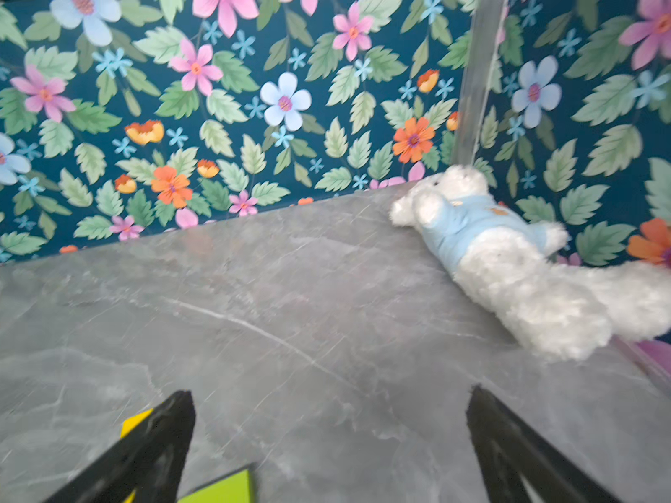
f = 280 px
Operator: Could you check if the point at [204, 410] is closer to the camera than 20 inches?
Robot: yes
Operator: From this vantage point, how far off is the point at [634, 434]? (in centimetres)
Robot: The point at [634, 434] sits about 26.2 centimetres away.
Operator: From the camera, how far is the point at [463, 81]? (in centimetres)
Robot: 48.0 centimetres.
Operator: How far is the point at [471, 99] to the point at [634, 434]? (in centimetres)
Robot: About 45.9 centimetres, straight-line.
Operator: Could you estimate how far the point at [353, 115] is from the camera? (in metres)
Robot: It's about 0.485 metres away.
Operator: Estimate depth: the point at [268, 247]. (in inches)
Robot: Depth: 19.3 inches.
